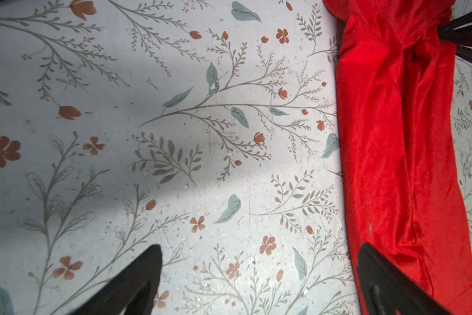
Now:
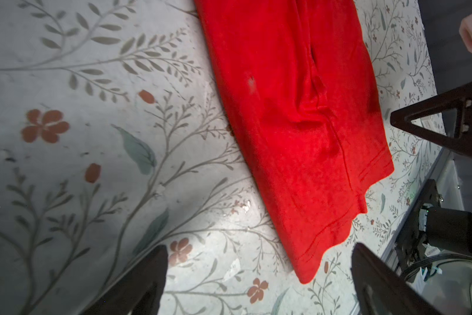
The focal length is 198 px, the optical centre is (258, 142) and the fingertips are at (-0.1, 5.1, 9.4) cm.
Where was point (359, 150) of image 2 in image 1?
[446, 285]
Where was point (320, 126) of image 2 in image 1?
[413, 261]
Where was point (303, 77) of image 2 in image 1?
[405, 221]
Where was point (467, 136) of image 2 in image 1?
out of view
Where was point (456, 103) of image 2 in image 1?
out of view
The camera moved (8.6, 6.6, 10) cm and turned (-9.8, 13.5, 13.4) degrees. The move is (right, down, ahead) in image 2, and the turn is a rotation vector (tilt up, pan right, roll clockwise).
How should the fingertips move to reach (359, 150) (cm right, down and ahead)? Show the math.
Match in image 1: (446, 285)
Lens distortion: small, but non-square pixels can throw off triangulation
Depth ≈ 24.1 cm
Right of the camera = (x - centre x) × depth / focal length = (359 - 258) × 24.1 / 198 = 12.3 cm
Down from the camera = (y - centre y) × depth / focal length = (150 - 142) × 24.1 / 198 = 1.0 cm
Offset = (right, down, depth) - fingertips = (12.3, 1.0, 24.1) - (-0.1, 5.1, 9.4) = (12.4, -4.1, 14.7) cm
Would closing now pinch that exact spot? no
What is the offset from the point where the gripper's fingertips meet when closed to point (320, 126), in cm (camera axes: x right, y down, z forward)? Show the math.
Match in image 1: (413, 261)
Lens distortion: small, but non-square pixels can throw off triangulation
Depth ≈ 20.0 cm
Right of the camera = (x - centre x) × depth / focal length = (320 - 258) × 20.0 / 198 = 6.3 cm
Down from the camera = (y - centre y) × depth / focal length = (126 - 142) × 20.0 / 198 = -1.6 cm
Offset = (right, down, depth) - fingertips = (6.3, -1.6, 20.0) - (-0.1, 5.1, 9.4) = (6.4, -6.7, 10.6) cm
Would closing now pinch that exact spot? no
